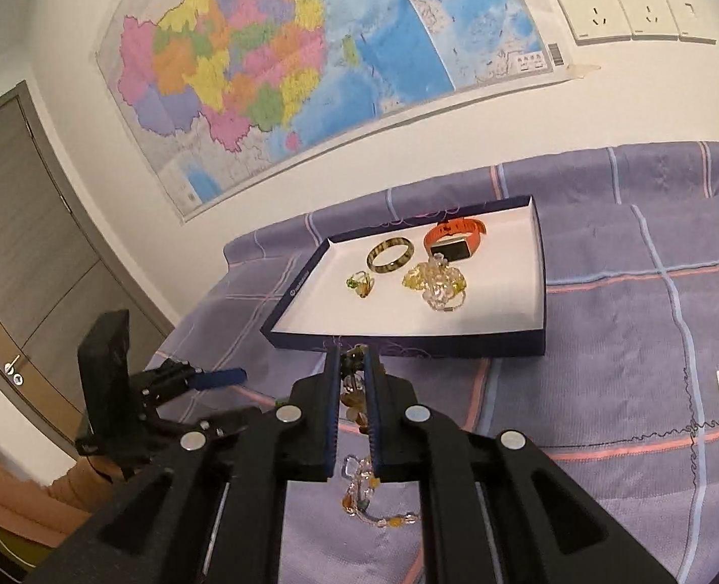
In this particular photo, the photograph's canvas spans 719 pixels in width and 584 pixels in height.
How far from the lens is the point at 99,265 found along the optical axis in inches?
43.45

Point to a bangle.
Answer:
[390, 255]

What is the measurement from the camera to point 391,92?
14.01 inches

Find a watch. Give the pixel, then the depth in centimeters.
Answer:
[453, 240], 31.6 centimeters

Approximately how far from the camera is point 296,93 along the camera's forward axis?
0.404 m

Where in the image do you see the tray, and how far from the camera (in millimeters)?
(499, 344), 208 millimeters

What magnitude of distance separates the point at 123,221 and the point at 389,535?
142.2cm

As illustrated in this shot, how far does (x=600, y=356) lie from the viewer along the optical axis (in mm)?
171

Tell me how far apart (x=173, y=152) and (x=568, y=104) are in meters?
0.805

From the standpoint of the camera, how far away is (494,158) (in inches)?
14.42

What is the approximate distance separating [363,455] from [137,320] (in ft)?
5.023

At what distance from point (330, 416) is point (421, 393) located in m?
0.166

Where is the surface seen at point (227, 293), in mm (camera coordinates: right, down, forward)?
(-258, 4, 569)

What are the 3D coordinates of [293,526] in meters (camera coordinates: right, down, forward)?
(-0.048, 0.178, 0.181)

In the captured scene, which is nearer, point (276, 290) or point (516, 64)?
point (516, 64)

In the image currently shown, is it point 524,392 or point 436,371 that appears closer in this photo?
point 524,392

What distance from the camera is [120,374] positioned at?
0.603ft

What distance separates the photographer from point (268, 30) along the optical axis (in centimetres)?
33.0

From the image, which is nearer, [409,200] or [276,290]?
[409,200]

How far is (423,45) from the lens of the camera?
29.1 cm
